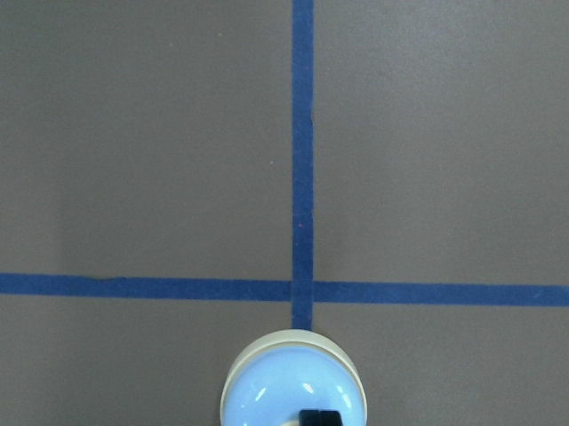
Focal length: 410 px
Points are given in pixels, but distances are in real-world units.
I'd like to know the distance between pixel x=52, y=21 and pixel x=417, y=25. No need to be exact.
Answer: about 7 in
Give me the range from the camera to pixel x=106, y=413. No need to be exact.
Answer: about 8 in
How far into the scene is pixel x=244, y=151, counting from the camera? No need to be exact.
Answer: about 8 in
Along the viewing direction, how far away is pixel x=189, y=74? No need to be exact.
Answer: about 8 in
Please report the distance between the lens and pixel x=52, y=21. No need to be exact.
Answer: about 8 in
